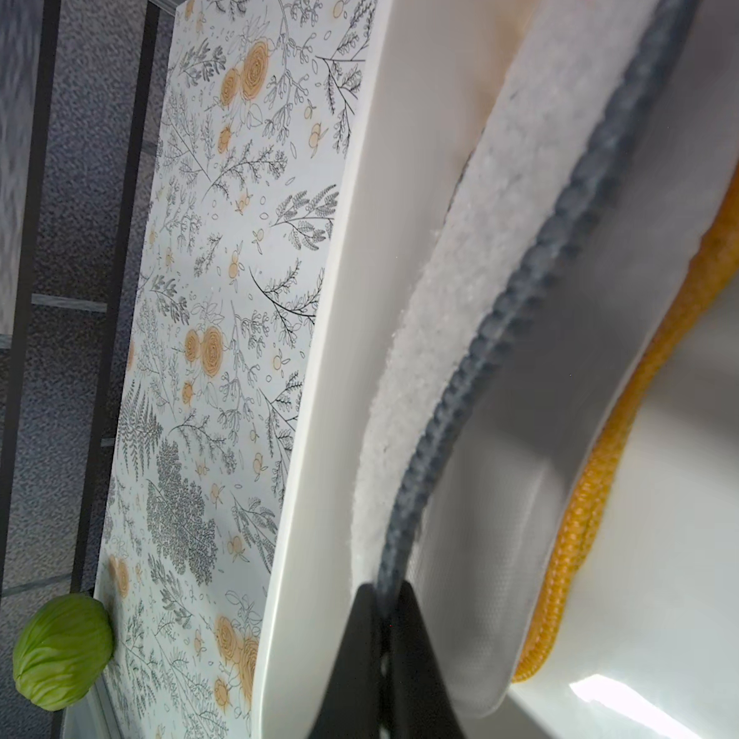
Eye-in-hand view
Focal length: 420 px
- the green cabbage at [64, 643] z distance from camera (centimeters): 43.1
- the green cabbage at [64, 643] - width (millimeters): 89
